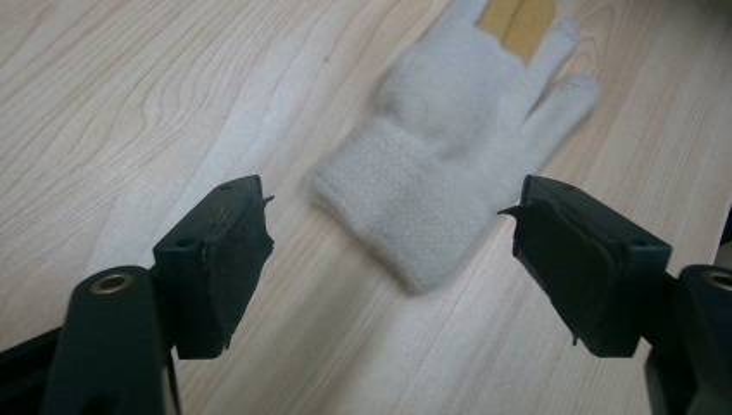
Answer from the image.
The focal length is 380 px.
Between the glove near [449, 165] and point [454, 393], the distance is 10.6 cm.
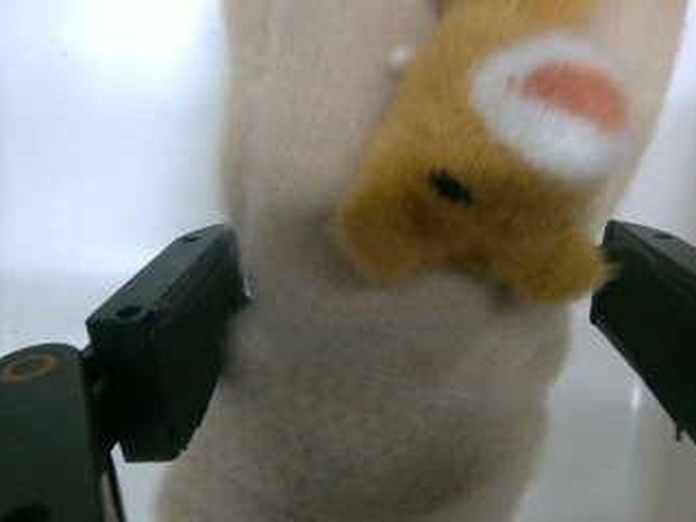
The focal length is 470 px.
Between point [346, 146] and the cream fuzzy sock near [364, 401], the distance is 4.5 cm.
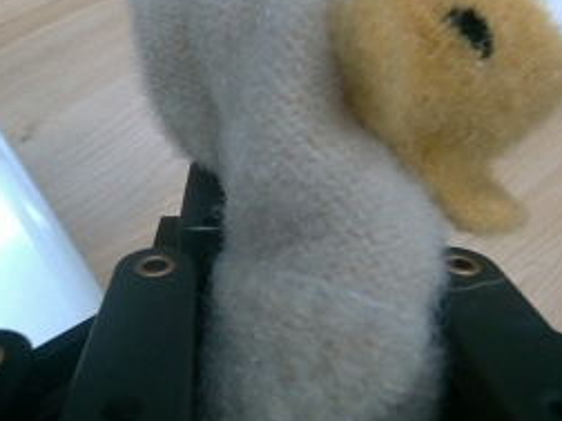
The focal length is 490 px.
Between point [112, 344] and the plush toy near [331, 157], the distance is 3.8 cm.
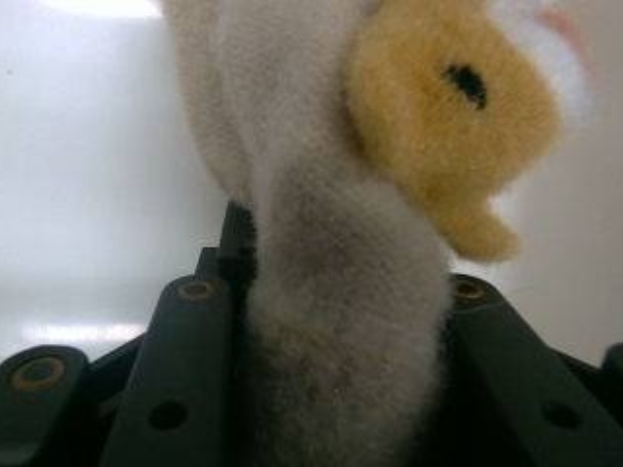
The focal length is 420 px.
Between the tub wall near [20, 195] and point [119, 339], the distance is 5.0 cm.
